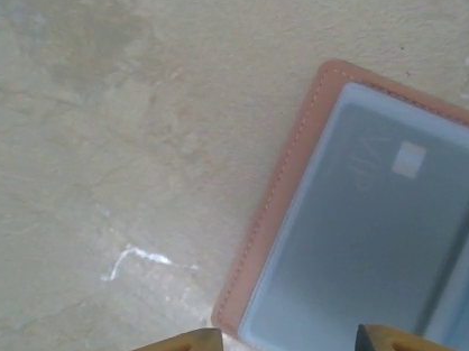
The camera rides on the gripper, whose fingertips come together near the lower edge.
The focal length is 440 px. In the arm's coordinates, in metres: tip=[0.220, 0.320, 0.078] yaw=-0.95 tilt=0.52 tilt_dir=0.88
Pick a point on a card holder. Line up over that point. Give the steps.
Card holder: at (269, 202)
Where the gripper would land: (317, 293)
Offset right in the picture: about -0.017 m
Offset up in the picture: about 0.031 m
Picture right, in the arm's axes = (cos(yaw), sin(yaw)) = (cos(-0.95), sin(-0.95)) = (0.582, -0.813)
Picture up, in the arm's axes = (-sin(yaw), cos(yaw)) = (0.813, 0.582)
Move = offset right * picture right + offset up * picture up = -0.017 * (0.582, -0.813) + 0.031 * (0.813, 0.582) = (0.015, 0.032) m
Goal = tip + move = (0.220, 0.320) + (0.015, 0.032) = (0.235, 0.352) m
Distance to move = sqrt(0.015^2 + 0.032^2) = 0.035 m
Lined up already (within 0.02 m)? 0.035 >= 0.02, so no
